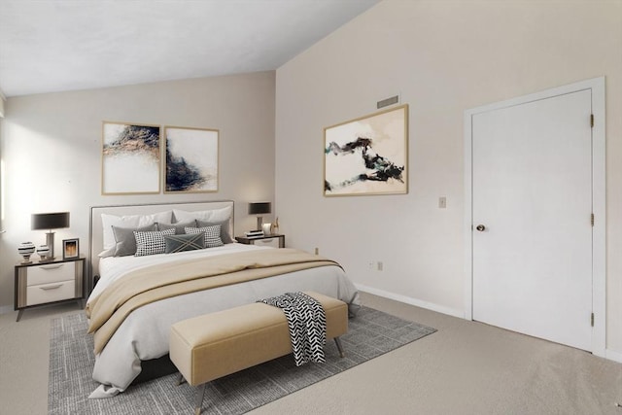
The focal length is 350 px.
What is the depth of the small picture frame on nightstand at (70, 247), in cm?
412.5
